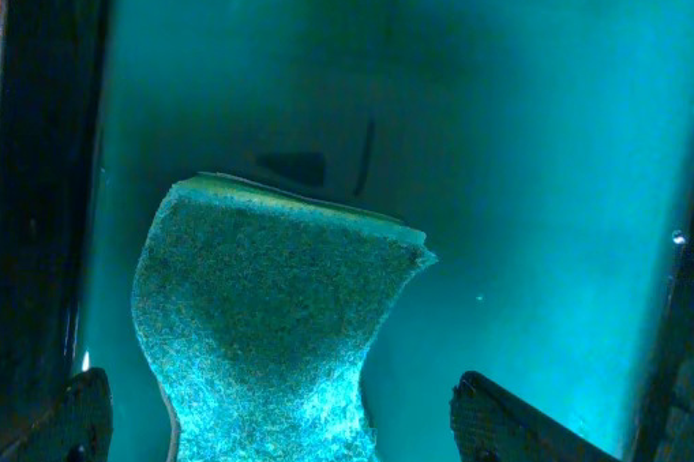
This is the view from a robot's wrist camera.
[INFO] the green sponge seen at 267,331 fingertip range: 16 millimeters
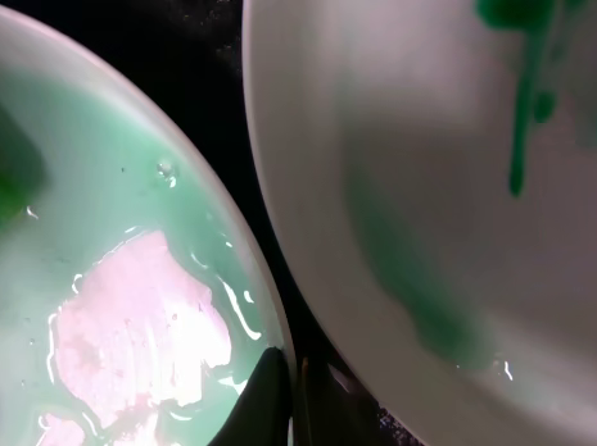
[INFO] the black tray seen at 224,128 fingertip range: 60 millimeters
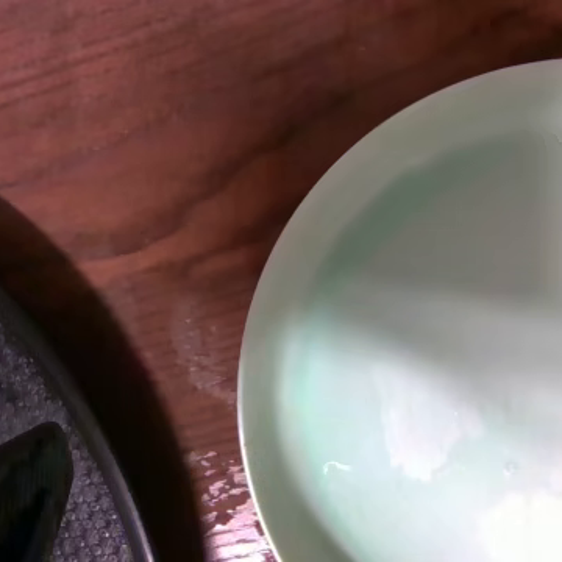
[INFO] the plate seen at 550,297 fingertip range: 102 millimeters
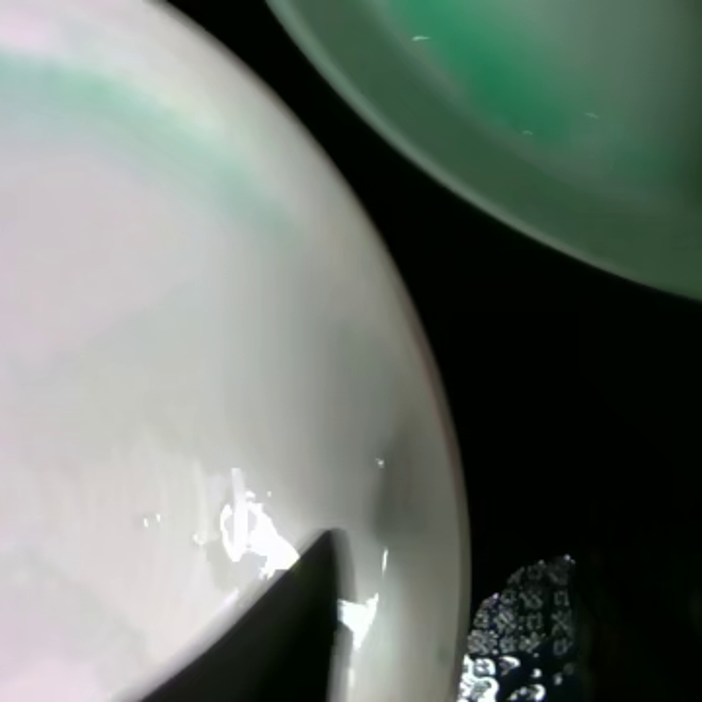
[INFO] the plate seen at 67,351 fingertip range: 78 millimeters
